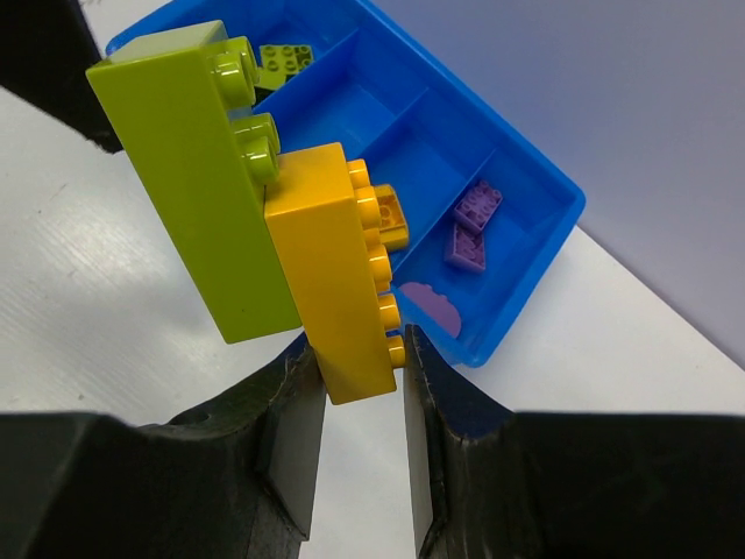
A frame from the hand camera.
Since the green brick at pixel (175,92) won't move, the yellow brick at pixel (319,216) must go to the left in the image to meet it.
In image terms, the vertical direction the yellow brick at pixel (319,216) must move to reach the green brick at pixel (175,92) is up.
